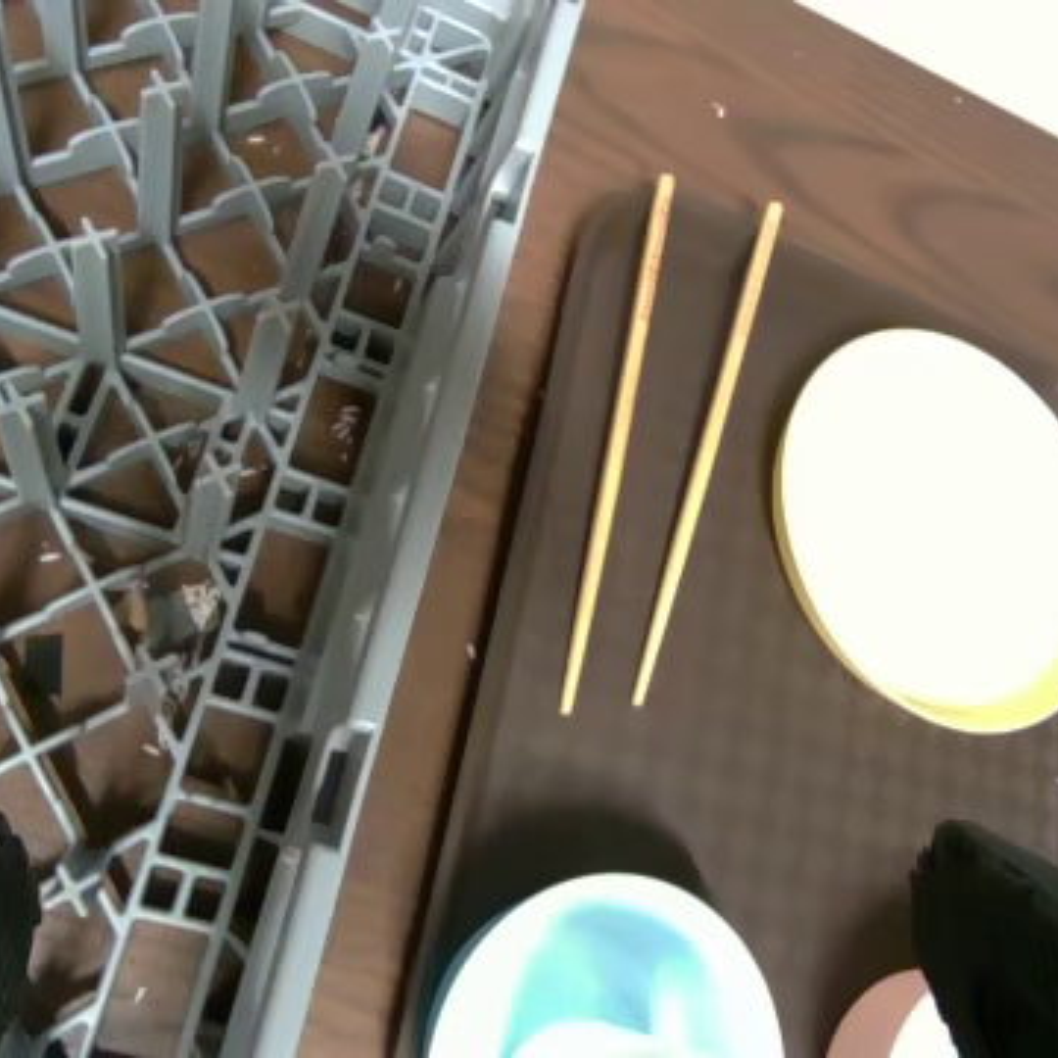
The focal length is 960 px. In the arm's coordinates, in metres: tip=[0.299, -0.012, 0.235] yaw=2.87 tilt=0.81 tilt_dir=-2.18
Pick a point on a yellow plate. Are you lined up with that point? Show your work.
Yellow plate: pixel (944, 539)
Where the gripper would land, going straight down: (220, 833)
Error right in the image ~ 0.314 m
Error up in the image ~ 0.132 m
Image right, in the arm's axes = (cos(yaw), sin(yaw)) = (cos(2.87), sin(2.87)) = (-0.963, 0.268)
Image up, in the arm's axes = (-sin(yaw), cos(yaw)) = (-0.268, -0.963)
Move = error right * image right + error up * image up = 0.314 * (-0.963, 0.268) + 0.132 * (-0.268, -0.963) = (-0.338, -0.043) m
New position = tip + move = (0.299, -0.012) + (-0.338, -0.043) = (-0.039, -0.055) m
Length of the move = sqrt((-0.338)**2 + (-0.043)**2) = 0.341 m
Lined up (within 0.02 m)? 0.341 >= 0.02, so no
